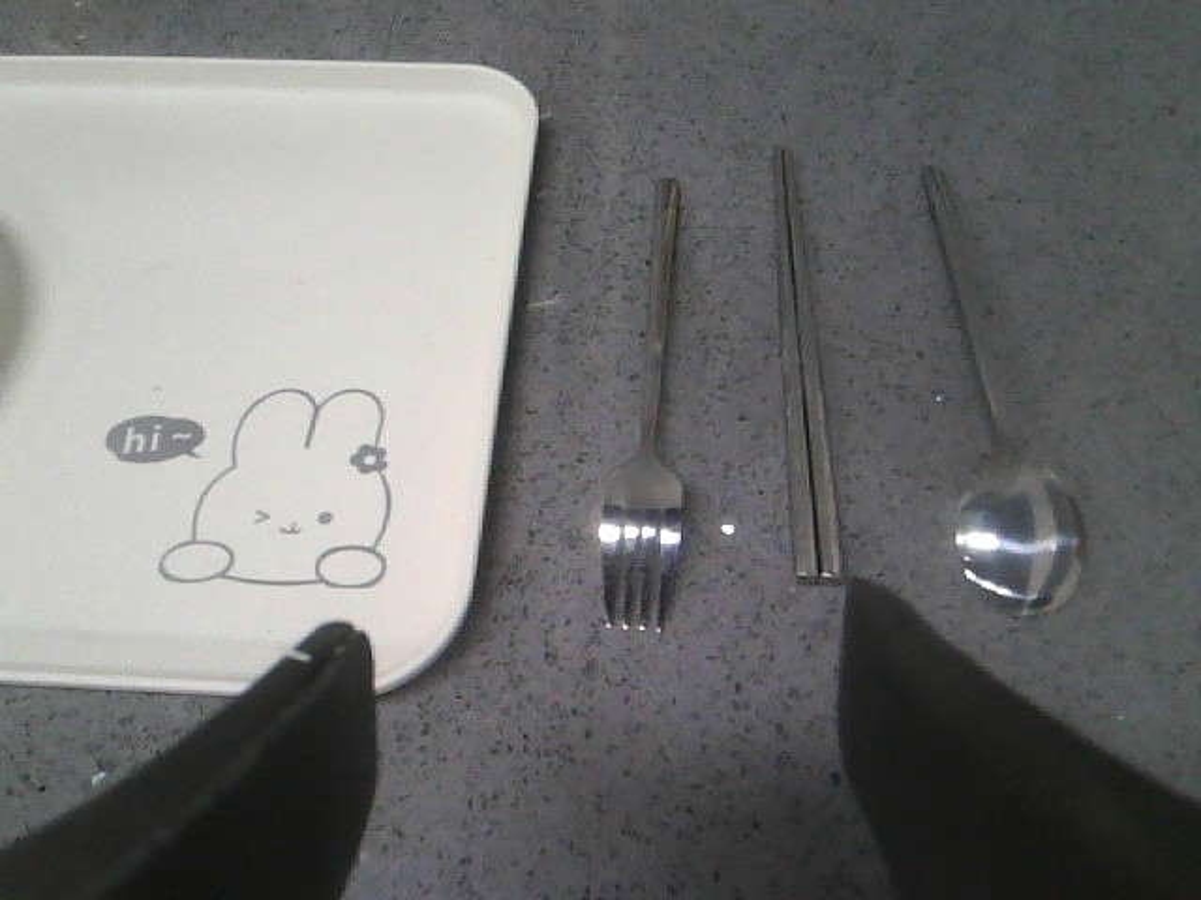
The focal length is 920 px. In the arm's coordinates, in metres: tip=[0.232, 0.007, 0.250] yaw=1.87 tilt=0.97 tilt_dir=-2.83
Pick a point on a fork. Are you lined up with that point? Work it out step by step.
Fork: at (640, 533)
Spot straight below the gripper: (634, 880)
Error right in the picture ≈ 0.006 m
Error up in the picture ≈ 0.092 m
Picture right, in the arm's axes = (cos(yaw), sin(yaw)) = (cos(1.87), sin(1.87)) = (-0.295, 0.956)
Picture up, in the arm's axes = (-sin(yaw), cos(yaw)) = (-0.956, -0.295)
Move = error right · picture right + error up · picture up = 0.006 · (-0.295, 0.956) + 0.092 · (-0.956, -0.295) = (-0.090, -0.021) m
New position = tip + move = (0.232, 0.007) + (-0.090, -0.021) = (0.142, -0.014) m
Distance to move = √((-0.090)² + (-0.021)²) = 0.092 m
Lined up (within 0.02 m)? 0.092 ≥ 0.02, so no
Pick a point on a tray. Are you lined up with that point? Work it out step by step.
Tray: at (259, 254)
Spot straight below the gripper: (634, 880)
Error right in the picture ≈ -0.132 m
Error up in the picture ≈ 0.213 m
Picture right, in the arm's axes = (cos(yaw), sin(yaw)) = (cos(1.87), sin(1.87)) = (-0.295, 0.956)
Picture up, in the arm's axes = (-sin(yaw), cos(yaw)) = (-0.956, -0.295)
Move = error right · picture right + error up · picture up = -0.132 · (-0.295, 0.956) + 0.213 · (-0.956, -0.295) = (-0.165, -0.189) m
New position = tip + move = (0.232, 0.007) + (-0.165, -0.189) = (0.067, -0.182) m
Distance to move = √((-0.165)² + (-0.189)²) = 0.251 m
Lined up (within 0.02 m)? 0.251 ≥ 0.02, so no
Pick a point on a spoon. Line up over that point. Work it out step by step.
Spoon: at (1019, 529)
Spot straight below the gripper: (634, 880)
Error right in the picture ≈ 0.118 m
Error up in the picture ≈ 0.093 m
Picture right, in the arm's axes = (cos(yaw), sin(yaw)) = (cos(1.87), sin(1.87)) = (-0.295, 0.956)
Picture up, in the arm's axes = (-sin(yaw), cos(yaw)) = (-0.956, -0.295)
Move = error right · picture right + error up · picture up = 0.118 · (-0.295, 0.956) + 0.093 · (-0.956, -0.295) = (-0.124, 0.085) m
New position = tip + move = (0.232, 0.007) + (-0.124, 0.085) = (0.108, 0.092) m
Distance to move = √((-0.124)² + 0.085²) = 0.150 m
Lined up before the move (within 0.02 m)? 0.150 ≥ 0.02, so no
